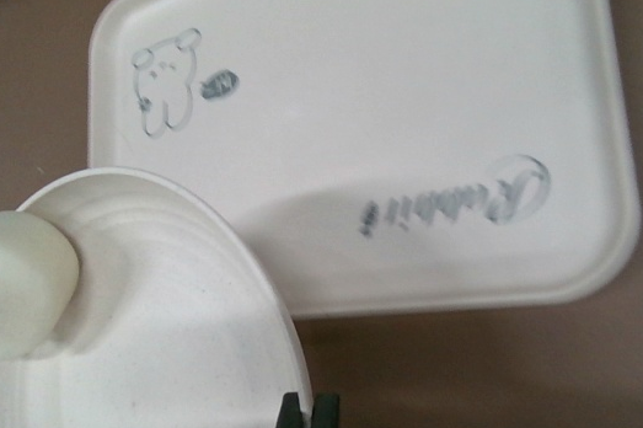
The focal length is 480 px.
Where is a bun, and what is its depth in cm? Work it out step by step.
Pixel: (7, 284)
Opposite edges: (12, 210), (12, 359)
Size in pixels = 359 − 210 = 149 px
Actual size ≈ 6.1 cm
Depth = focal length × actual size ÷ size in pixels = 480 × 6.1 ÷ 149 = 19.7 cm
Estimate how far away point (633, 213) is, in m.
0.18
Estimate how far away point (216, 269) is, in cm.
18.8
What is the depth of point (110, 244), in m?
0.21
